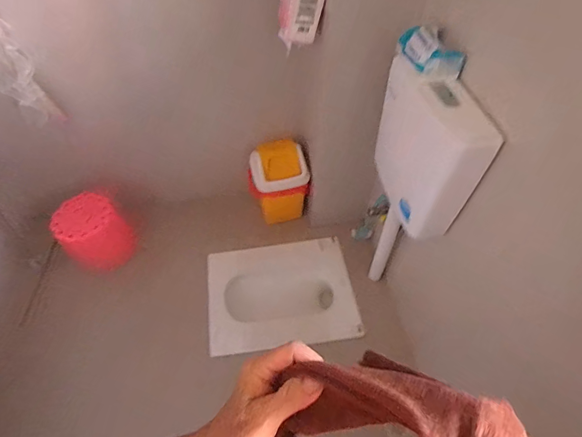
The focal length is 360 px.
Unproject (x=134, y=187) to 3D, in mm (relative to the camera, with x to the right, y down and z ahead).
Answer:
(-723, -143, 1592)

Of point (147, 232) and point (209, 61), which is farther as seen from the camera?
point (147, 232)

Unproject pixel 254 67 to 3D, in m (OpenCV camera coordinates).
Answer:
(-0.147, -0.600, 1.396)

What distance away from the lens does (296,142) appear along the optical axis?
4.688 ft

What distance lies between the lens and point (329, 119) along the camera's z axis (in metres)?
1.52

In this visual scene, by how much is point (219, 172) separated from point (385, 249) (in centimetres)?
79.4

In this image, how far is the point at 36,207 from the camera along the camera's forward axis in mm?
1515

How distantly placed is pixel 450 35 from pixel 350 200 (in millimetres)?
826

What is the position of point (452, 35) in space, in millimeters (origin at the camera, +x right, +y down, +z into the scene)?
(383, -438, 873)

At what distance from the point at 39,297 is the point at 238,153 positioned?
1.03 metres

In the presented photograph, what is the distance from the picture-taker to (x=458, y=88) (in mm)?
821

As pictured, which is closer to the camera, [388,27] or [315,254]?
[388,27]

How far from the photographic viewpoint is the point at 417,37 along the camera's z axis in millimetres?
853

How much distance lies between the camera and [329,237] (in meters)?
1.65

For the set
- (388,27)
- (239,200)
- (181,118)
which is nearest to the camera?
(388,27)

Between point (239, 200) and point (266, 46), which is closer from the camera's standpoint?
point (266, 46)

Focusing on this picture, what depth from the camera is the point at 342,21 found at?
1306mm

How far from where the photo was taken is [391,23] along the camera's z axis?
1.28 metres

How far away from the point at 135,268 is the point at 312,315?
0.82 metres

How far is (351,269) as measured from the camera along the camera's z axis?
1612mm

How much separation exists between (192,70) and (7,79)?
0.63 meters

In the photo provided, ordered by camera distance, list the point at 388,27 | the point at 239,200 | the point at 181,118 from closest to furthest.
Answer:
the point at 388,27
the point at 181,118
the point at 239,200

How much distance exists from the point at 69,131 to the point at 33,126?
12.1cm
